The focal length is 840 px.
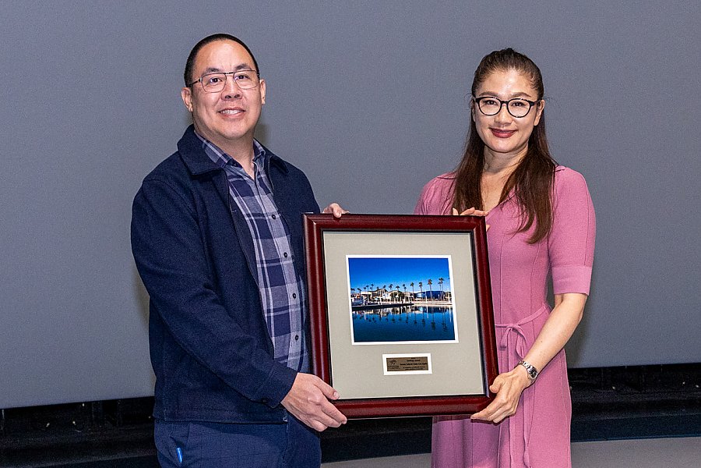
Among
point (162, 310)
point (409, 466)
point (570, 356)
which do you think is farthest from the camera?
point (570, 356)

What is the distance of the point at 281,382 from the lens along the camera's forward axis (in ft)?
5.25

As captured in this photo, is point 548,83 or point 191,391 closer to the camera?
point 191,391

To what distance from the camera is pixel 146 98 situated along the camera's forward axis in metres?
3.46

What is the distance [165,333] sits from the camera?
1717mm

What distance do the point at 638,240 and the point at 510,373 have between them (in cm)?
251

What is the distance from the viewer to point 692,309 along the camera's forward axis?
4094 millimetres

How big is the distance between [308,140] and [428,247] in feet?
6.31

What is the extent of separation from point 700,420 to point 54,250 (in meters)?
2.97

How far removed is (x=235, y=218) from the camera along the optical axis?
171cm

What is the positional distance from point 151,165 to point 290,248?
1845 mm

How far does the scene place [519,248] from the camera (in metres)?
1.84

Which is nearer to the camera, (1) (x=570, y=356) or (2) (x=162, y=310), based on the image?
(2) (x=162, y=310)

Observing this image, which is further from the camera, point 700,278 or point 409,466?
point 700,278

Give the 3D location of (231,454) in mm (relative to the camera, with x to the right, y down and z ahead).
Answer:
(-237, 439, 1667)

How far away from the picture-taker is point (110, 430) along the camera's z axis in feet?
11.4

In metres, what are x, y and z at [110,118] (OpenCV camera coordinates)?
(-0.98, -0.47, 3.41)

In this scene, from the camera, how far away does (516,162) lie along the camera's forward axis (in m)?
1.96

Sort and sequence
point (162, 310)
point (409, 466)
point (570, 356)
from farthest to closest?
point (570, 356) > point (409, 466) > point (162, 310)

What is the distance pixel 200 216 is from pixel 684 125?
314 cm

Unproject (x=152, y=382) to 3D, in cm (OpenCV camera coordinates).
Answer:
(-83, 62, 348)

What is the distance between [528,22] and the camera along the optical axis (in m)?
3.97

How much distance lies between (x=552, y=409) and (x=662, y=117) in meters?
2.66
